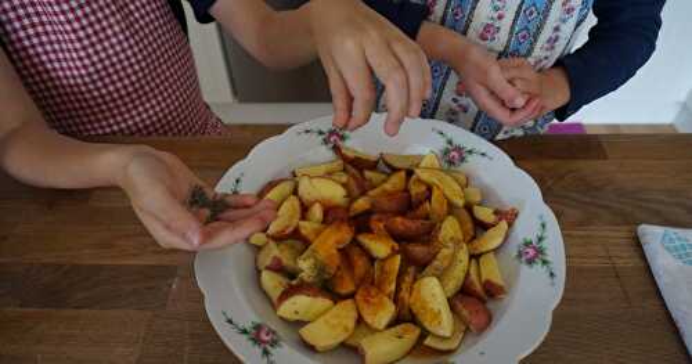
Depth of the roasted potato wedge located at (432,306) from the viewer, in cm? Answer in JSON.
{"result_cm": 61.7}
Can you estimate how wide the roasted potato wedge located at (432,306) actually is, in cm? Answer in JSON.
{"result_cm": 3.0}
